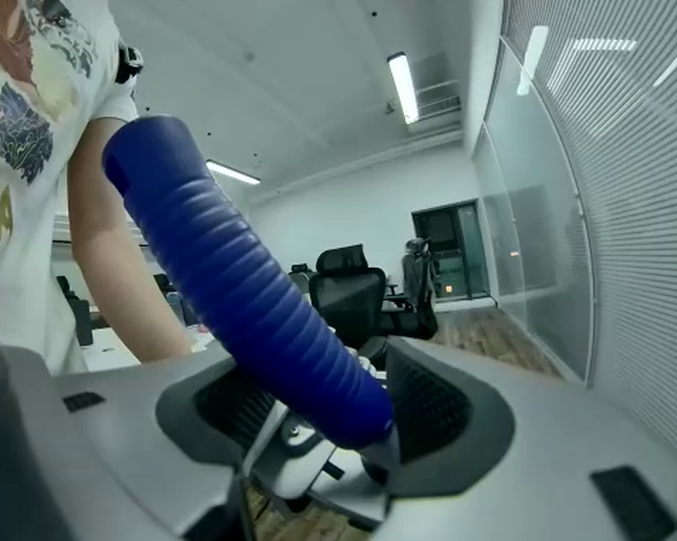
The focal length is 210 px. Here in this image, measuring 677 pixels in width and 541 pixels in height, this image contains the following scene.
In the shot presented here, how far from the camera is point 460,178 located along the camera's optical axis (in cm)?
329.4

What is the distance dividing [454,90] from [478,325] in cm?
346.0

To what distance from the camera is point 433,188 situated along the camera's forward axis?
3.520 m

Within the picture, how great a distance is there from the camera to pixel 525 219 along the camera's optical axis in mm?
1636

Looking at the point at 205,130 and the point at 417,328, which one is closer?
the point at 417,328

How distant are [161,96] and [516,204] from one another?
179.17 inches

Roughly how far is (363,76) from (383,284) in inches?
119.40

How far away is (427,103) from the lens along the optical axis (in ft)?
8.619

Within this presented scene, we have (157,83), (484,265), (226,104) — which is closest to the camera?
(157,83)

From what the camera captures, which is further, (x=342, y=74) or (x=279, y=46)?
(x=342, y=74)

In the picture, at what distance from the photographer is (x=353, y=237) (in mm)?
4225

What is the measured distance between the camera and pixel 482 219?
3.257 meters

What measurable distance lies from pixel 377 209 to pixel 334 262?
2901mm

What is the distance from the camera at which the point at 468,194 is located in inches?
129.50

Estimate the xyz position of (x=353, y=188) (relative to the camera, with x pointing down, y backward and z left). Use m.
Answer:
(-1.632, -4.087, -0.311)

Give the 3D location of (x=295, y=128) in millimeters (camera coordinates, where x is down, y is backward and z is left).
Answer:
(-2510, -3265, 772)

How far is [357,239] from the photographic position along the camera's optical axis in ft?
13.774

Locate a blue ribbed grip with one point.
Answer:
(242, 284)
